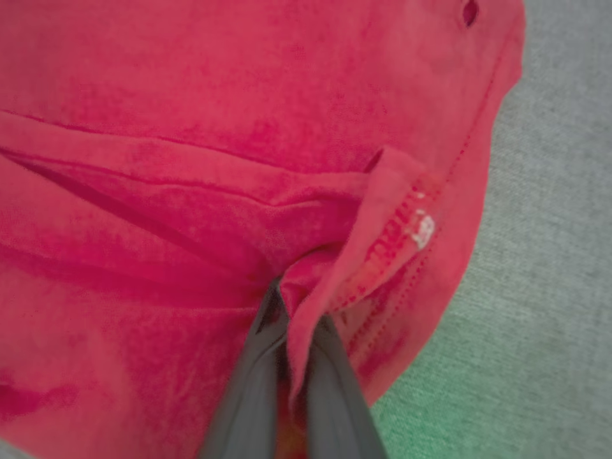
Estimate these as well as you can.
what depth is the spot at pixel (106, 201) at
97 mm
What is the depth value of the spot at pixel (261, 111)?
108 mm
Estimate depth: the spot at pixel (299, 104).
109 mm
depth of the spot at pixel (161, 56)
109 mm
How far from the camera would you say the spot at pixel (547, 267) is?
106 mm
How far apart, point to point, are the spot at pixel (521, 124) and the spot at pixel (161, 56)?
130 mm
